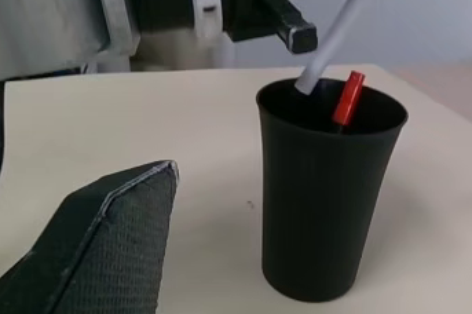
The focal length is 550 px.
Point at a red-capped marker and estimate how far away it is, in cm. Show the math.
Pixel: (347, 106)
Endpoints: (338, 126), (360, 73)
Apparent size = sqrt((360 - 338)**2 + (126 - 73)**2) = 57 px
True size ~ 3.0 cm
Distance = focal length * true size / apparent size = 550 * 3.0 / 57 = 28.9 cm
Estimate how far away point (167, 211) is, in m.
0.097
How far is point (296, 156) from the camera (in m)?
0.265
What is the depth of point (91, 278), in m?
0.067
